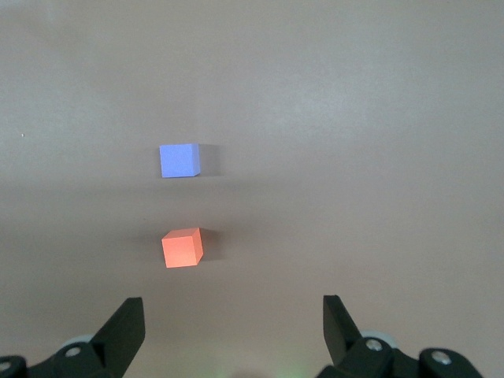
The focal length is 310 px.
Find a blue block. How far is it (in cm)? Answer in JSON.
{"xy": [179, 157], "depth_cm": 56.0}
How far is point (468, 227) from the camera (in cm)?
62.2
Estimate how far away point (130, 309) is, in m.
0.145
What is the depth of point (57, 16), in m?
0.588
